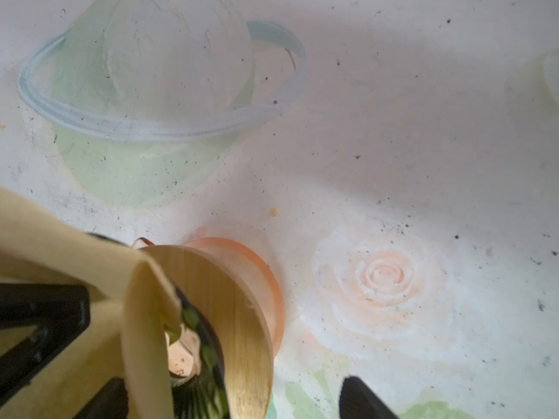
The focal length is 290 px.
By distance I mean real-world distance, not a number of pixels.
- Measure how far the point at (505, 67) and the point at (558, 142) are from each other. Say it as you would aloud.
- fifty-four millimetres
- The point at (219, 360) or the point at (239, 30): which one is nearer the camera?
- the point at (219, 360)
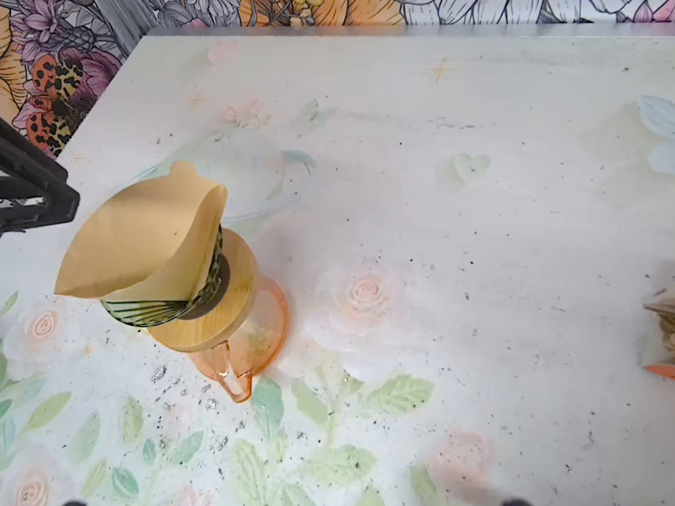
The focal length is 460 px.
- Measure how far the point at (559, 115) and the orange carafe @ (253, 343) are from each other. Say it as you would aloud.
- three hundred fifty-six millimetres
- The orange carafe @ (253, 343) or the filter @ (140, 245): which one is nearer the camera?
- the filter
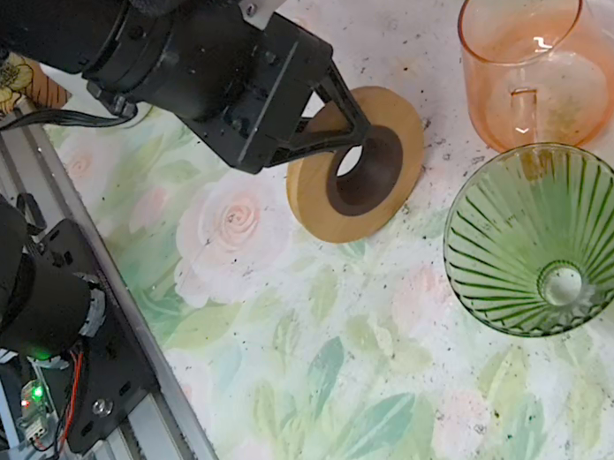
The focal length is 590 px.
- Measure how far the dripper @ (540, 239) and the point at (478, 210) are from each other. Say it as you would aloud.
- forty-seven millimetres
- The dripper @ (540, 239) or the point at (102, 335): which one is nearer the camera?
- the dripper @ (540, 239)
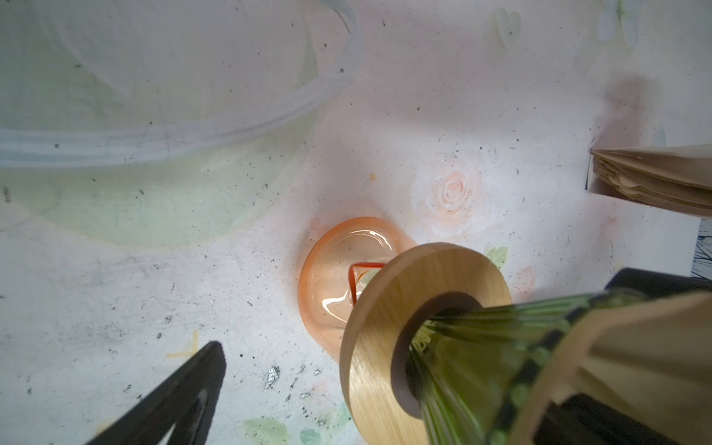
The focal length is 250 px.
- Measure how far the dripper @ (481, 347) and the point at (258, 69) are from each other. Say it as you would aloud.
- one hundred ninety millimetres
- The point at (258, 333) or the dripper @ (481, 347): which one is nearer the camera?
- the dripper @ (481, 347)
